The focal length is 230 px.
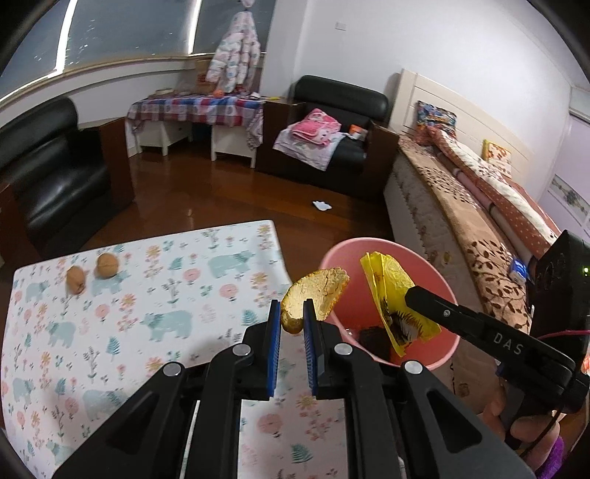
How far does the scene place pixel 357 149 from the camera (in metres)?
1.362

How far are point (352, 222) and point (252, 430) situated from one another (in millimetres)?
1276

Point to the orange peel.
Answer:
[314, 294]

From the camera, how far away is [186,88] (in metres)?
1.631

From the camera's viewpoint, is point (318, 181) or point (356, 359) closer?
point (356, 359)

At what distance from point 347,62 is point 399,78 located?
1.576ft

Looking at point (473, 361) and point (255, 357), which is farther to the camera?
point (473, 361)

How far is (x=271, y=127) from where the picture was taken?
136.6 cm

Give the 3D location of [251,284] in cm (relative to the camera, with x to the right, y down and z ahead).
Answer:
(-5.4, 4.6, 29.3)

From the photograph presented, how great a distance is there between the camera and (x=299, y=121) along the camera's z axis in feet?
4.699

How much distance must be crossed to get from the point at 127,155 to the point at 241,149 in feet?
2.881

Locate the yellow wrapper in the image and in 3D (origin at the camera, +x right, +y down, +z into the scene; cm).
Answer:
(393, 294), at (8.2, 3.7, 17.2)

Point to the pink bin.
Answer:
(448, 348)

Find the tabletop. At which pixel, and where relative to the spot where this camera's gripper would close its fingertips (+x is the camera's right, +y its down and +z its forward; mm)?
(165,294), offset (-161, 22, 123)

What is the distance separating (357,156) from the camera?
4.445 feet

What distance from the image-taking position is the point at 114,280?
244mm

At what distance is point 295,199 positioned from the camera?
141.8 centimetres

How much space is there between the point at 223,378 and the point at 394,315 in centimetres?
15.0

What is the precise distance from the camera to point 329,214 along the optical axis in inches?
53.44

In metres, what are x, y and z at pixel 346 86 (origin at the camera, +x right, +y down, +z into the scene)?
(0.449, -1.379, 1.522)

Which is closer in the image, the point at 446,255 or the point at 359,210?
the point at 446,255
